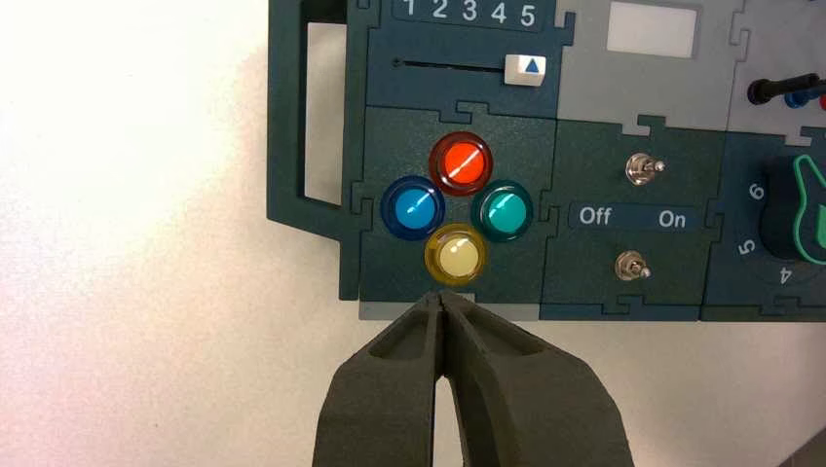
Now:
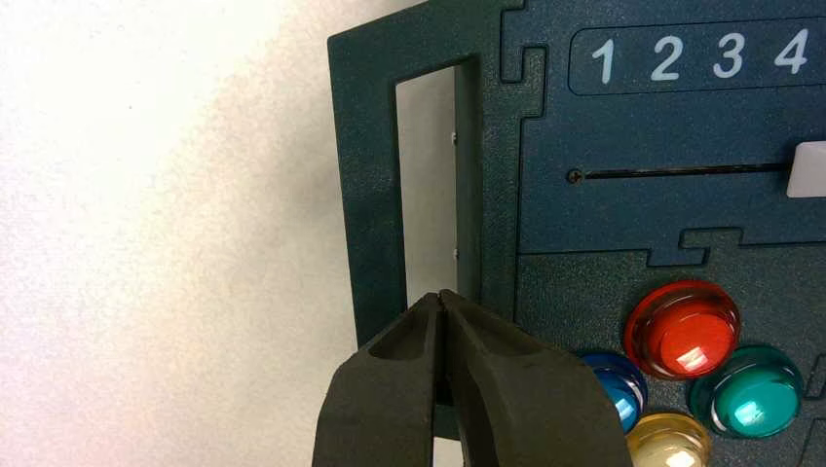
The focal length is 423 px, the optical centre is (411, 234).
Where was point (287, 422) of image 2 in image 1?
[224, 331]
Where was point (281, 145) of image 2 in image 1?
[244, 111]
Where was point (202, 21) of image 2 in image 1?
[202, 31]
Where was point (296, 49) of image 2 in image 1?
[260, 53]
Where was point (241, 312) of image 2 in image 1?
[199, 232]
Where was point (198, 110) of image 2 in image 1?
[190, 84]
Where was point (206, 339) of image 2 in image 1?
[169, 253]
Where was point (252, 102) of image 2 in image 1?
[228, 82]
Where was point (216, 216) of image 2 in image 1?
[192, 157]
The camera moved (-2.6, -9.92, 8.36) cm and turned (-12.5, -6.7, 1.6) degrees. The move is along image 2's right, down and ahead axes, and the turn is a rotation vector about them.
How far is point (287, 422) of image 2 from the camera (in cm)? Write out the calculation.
Match in image 1: (224, 331)
Lens distortion: small
Corrected for the turn = (224, 331) rotated by (12.5, 6.7, -1.6) degrees = (286, 239)
Disparity in y = 239 - 422 = -183 px
Pixels from centre = 239 - 234 = 5 px
Depth = (focal length * move down - pixels from centre * move ahead) / disparity = (423 * (-9.92) - 5 * 8.36) / (-183) = (-4196.16 - 41.8) / (-183) = -4237.96 / (-183) = 23.2 cm
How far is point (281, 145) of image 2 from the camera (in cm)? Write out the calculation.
Match in image 1: (244, 111)
Lens distortion: small
Corrected for the turn = (244, 111) rotated by (12.5, 6.7, -1.6) degrees = (282, 14)
Disparity in y = 14 - 145 = -131 px
Pixels from centre = 14 - 234 = -220 px
Depth = (focal length * move down - pixels from centre * move ahead) / disparity = (423 * (-9.92) - (-220) * 8.36) / (-131) = (-4196.16 - (-1839.2)) / (-131) = -2356.96 / (-131) = 18.0 cm
